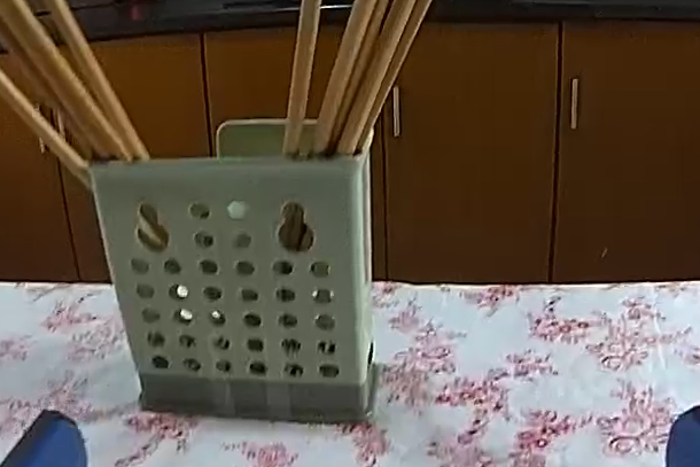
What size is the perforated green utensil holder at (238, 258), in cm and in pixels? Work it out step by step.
Actual size ≈ 15.2 cm
Opposite edges: (229, 122), (235, 416)
Size in the image = sqrt((235 - 229)^2 + (416 - 122)^2) = 294 px
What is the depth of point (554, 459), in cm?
31.7
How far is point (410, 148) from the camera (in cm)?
149.0
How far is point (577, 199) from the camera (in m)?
1.522
